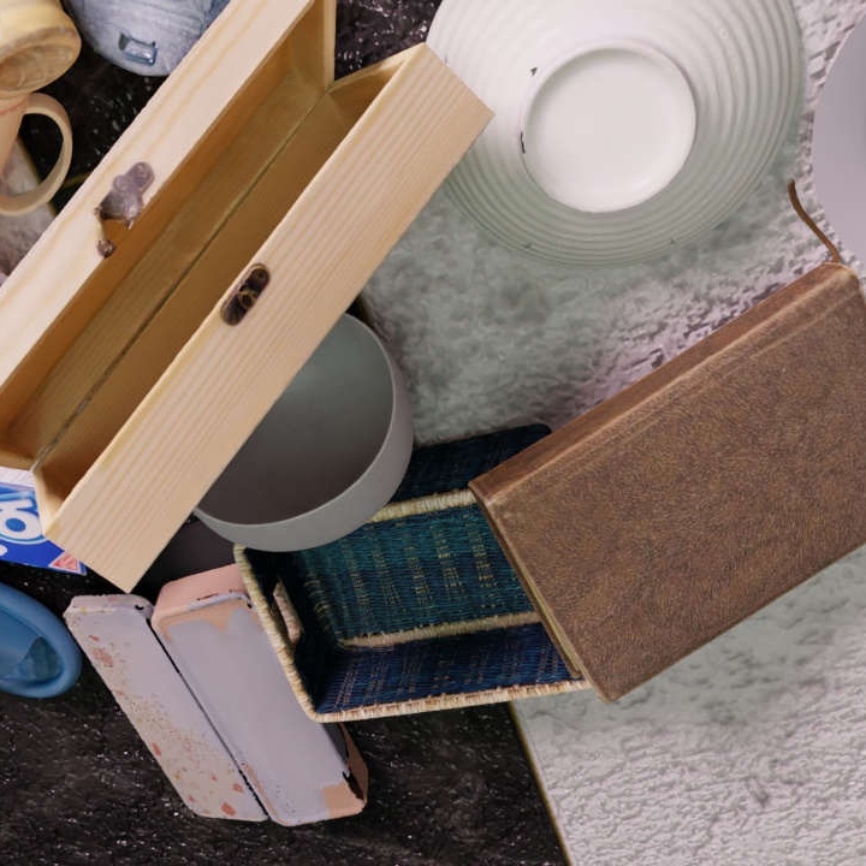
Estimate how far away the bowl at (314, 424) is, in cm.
59.7
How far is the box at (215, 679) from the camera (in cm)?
76.1
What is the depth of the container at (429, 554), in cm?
65.1
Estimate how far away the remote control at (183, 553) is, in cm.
71.8
